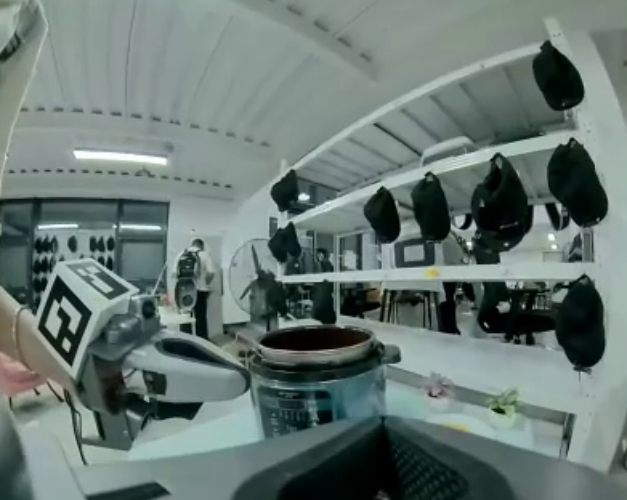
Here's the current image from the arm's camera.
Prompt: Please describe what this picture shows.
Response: A wide-angle view of an indoor workspace shows a gripper device bearing black-and-white markers beside an open electric cooker on a table, with black caps hanging from white shelving and a person standing in the background.

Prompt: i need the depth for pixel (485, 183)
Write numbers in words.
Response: Twenty-six inches

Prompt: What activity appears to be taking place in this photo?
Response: Possibly handling an electric cooker

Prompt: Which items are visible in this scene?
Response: Cooker, gripper, black caps, shelves, fan, small plants, ceiling light

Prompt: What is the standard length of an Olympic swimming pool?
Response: 50 metres

